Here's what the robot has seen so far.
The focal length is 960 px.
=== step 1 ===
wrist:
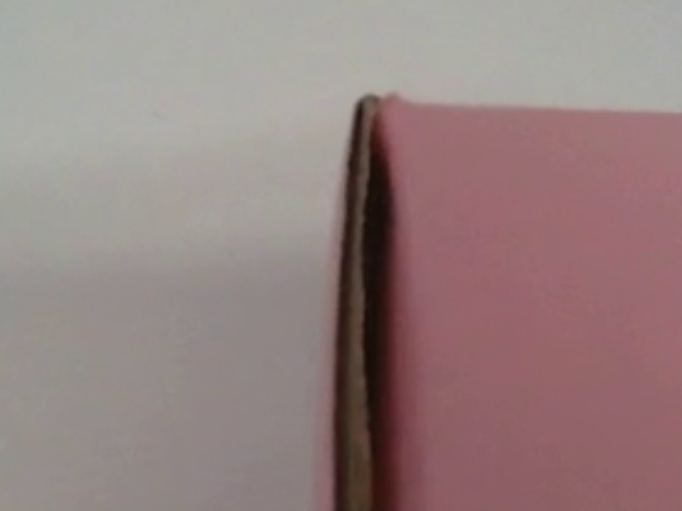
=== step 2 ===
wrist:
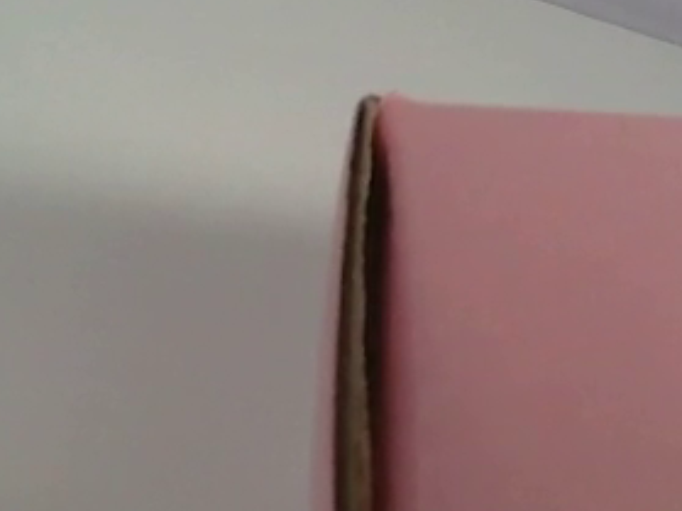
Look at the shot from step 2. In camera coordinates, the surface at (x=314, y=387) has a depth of 29.6 cm.
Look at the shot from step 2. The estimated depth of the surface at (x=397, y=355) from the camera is 6.9 cm.
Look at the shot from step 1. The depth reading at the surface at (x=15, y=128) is 22.5 cm.
